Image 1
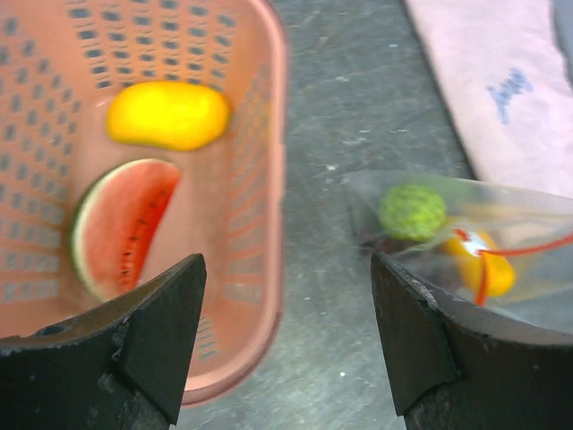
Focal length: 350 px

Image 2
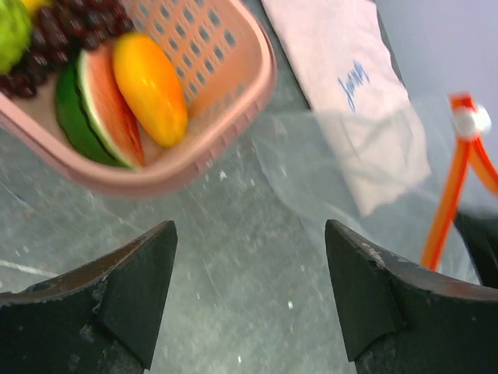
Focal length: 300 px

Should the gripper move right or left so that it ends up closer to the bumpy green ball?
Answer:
left
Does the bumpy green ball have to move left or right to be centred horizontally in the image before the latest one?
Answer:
left
